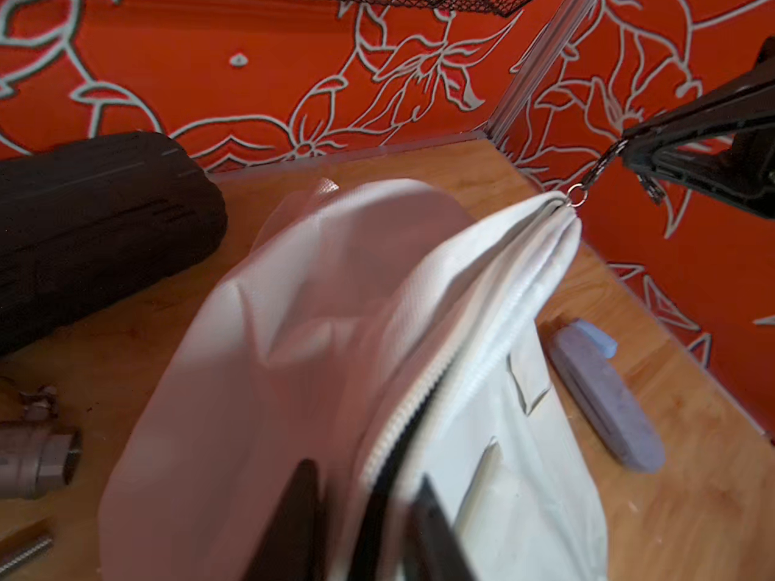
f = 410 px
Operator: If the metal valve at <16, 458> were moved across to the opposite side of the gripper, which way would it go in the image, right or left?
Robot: right
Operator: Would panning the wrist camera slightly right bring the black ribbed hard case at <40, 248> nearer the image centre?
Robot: no
